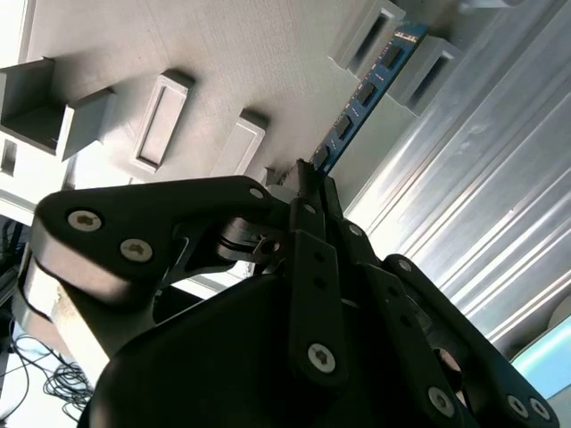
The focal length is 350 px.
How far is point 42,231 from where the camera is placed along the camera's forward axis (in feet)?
0.231

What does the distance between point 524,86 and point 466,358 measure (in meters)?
0.175

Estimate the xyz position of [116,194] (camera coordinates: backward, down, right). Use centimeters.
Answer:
(-8.7, -0.4, -4.2)

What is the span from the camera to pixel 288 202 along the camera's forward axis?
0.433ft

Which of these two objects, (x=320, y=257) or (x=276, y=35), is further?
(x=276, y=35)

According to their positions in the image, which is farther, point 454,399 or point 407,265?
point 407,265

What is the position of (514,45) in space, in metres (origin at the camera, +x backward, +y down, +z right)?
(-0.189, -0.090, 0.124)

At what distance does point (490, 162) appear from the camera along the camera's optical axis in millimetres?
224

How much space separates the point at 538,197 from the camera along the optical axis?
0.236 m

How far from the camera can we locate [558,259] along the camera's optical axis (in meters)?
0.261

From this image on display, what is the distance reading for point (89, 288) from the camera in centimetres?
7.1

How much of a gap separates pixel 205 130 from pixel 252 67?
0.047m

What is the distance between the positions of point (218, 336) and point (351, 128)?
111 mm

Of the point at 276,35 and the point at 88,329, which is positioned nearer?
the point at 88,329

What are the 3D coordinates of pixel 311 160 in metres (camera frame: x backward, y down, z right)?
(-0.172, -0.025, 0.013)

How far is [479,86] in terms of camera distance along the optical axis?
200 mm

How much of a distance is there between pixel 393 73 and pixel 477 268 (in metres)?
0.190

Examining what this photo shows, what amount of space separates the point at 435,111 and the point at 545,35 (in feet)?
0.212

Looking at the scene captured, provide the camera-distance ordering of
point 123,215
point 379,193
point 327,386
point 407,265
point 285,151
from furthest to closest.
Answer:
point 379,193 > point 285,151 > point 407,265 > point 123,215 > point 327,386

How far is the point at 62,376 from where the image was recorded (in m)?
1.522

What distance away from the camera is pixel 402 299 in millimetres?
95

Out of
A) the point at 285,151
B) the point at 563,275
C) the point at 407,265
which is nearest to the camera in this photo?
the point at 407,265

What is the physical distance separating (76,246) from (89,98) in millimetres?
147
